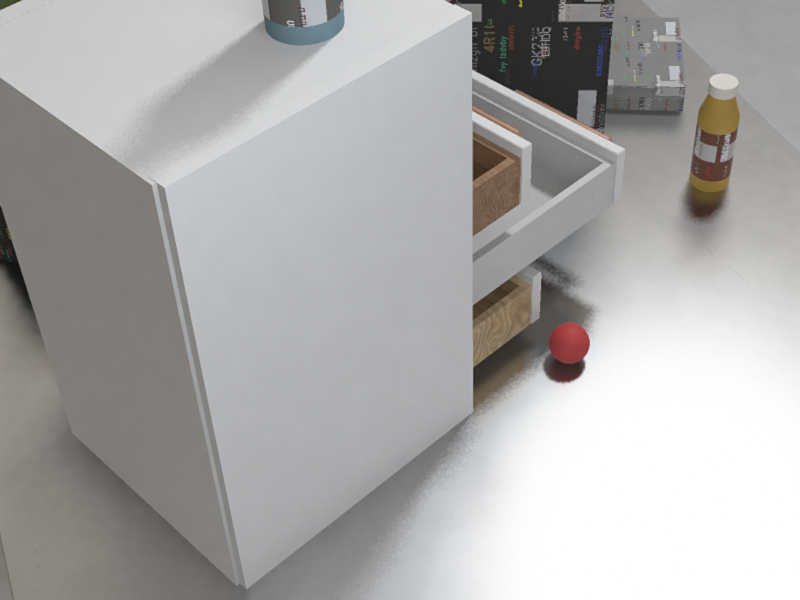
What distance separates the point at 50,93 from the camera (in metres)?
0.912

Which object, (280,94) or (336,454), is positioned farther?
(336,454)

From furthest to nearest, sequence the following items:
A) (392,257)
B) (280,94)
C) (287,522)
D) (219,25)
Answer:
(287,522)
(392,257)
(219,25)
(280,94)

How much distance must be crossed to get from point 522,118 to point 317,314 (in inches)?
16.92

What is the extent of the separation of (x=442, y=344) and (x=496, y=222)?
0.191m

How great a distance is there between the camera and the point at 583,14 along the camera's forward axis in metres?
1.436

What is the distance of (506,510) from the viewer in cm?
117.6

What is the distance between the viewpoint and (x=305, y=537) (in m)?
1.154

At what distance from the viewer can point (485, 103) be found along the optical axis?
4.505ft

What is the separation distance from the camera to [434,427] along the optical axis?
4.013 ft

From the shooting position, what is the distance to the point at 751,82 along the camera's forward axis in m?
3.183

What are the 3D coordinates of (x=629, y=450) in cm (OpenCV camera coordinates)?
(21.0, 13.8, 122.0)

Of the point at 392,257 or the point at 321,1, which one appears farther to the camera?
the point at 392,257

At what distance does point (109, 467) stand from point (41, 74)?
1.419 feet

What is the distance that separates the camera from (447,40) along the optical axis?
96.1 cm

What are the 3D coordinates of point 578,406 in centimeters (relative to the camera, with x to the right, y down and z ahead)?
(16.9, 10.1, 126.2)

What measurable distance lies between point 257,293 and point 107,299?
13.1cm
